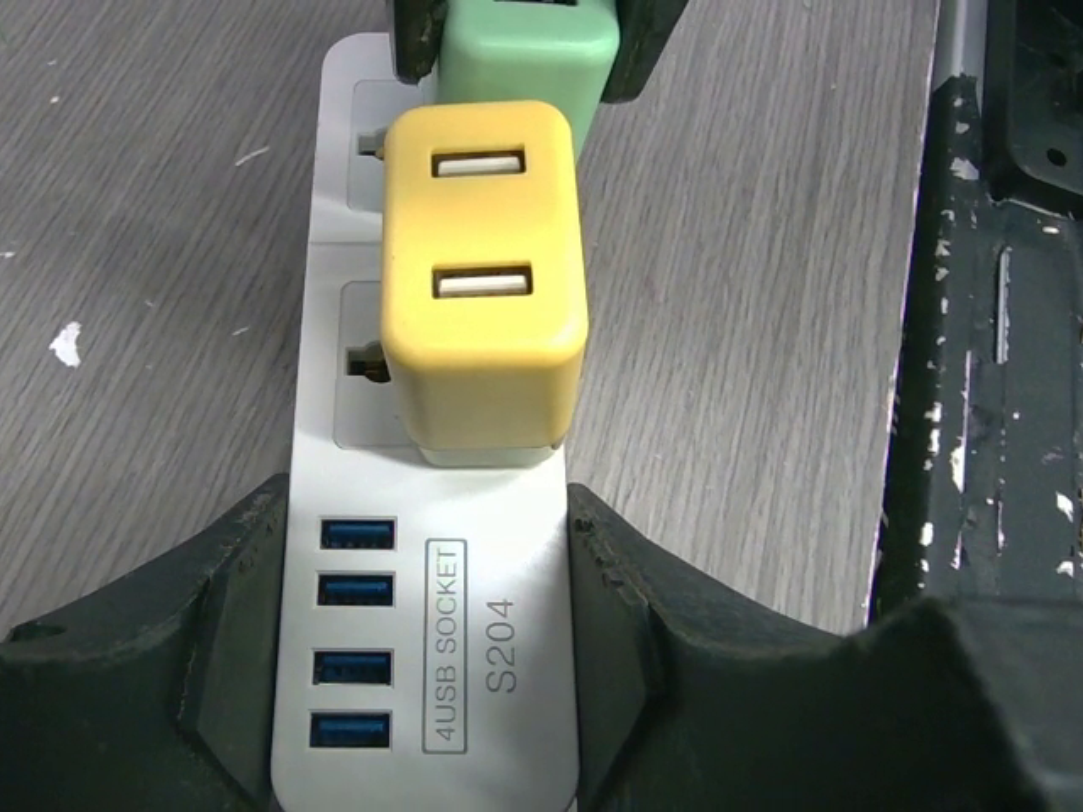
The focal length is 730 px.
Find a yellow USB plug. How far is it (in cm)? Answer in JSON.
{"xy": [483, 266], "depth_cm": 9.1}
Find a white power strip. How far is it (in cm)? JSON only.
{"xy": [444, 714], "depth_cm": 11.5}
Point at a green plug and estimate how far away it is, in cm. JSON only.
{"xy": [528, 49], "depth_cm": 10.1}
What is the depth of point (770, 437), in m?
0.18
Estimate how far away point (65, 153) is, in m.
0.18
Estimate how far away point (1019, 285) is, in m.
0.20
